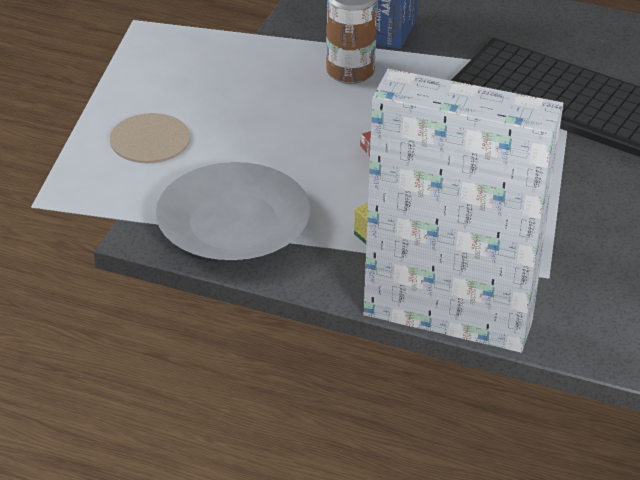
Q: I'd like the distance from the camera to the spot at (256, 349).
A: 9.4 ft
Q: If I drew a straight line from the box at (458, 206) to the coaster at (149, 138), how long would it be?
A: 1.7 ft
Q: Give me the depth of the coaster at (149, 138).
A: 6.3 ft
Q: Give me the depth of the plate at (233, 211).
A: 5.9 ft
